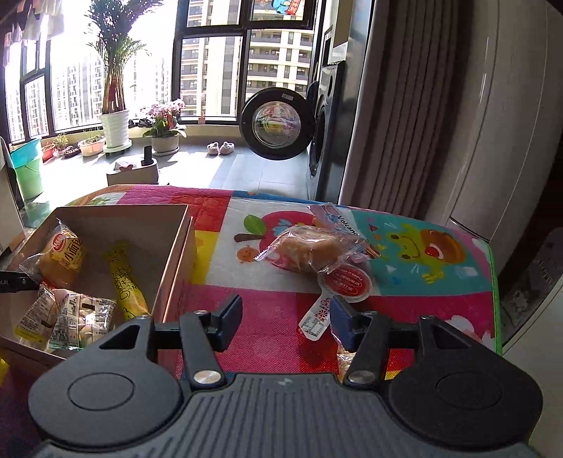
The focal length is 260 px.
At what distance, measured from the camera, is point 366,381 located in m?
0.06

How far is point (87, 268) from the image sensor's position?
25.0cm

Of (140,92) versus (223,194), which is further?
(140,92)

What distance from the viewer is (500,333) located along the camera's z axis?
230 millimetres

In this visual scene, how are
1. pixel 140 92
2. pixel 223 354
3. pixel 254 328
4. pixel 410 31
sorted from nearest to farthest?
pixel 223 354
pixel 254 328
pixel 410 31
pixel 140 92

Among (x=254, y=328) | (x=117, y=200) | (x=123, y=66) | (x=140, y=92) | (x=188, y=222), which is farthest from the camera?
(x=140, y=92)

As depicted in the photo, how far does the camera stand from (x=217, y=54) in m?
1.94

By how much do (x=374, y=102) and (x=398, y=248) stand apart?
48.7cm

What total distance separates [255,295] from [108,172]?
1.04 metres

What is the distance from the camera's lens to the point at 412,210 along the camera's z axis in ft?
2.64

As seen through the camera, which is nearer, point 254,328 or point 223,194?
point 254,328

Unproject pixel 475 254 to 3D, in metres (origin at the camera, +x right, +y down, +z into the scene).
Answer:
(0.312, 0.025, 0.352)

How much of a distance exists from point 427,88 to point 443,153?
207 millimetres

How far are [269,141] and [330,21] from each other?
105.6 centimetres

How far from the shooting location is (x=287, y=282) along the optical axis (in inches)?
11.24

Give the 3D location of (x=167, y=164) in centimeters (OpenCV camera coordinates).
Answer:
(-94.2, -59.5, 187.8)

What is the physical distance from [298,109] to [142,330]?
165.7 cm

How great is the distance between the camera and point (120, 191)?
0.41 metres

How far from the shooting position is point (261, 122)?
1.60 meters

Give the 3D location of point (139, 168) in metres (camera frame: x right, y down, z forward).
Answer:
(-0.615, -0.297, 0.952)

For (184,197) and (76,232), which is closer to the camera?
(76,232)

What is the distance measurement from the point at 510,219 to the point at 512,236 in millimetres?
73

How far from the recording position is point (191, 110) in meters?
2.27
